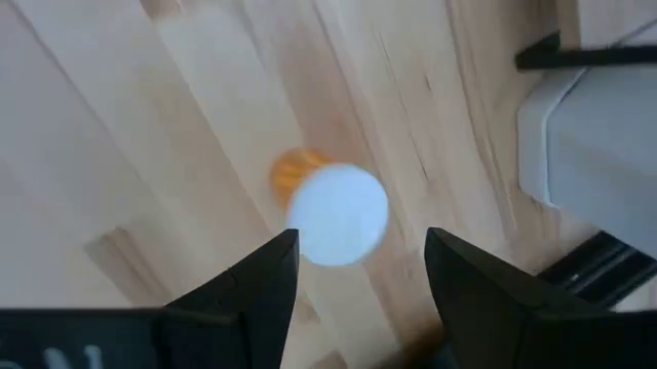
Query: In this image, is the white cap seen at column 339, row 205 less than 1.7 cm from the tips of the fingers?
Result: No.
